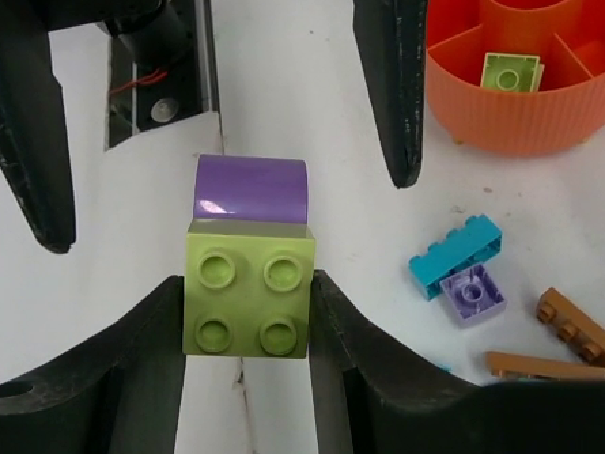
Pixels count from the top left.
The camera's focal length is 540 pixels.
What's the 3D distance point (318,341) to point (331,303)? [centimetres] 0.9
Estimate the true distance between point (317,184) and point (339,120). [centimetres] 6.5
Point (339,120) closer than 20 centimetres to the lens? no
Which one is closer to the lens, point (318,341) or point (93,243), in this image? point (318,341)
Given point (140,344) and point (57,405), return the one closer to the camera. point (57,405)
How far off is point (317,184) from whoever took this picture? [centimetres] 45.3
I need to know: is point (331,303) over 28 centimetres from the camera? no
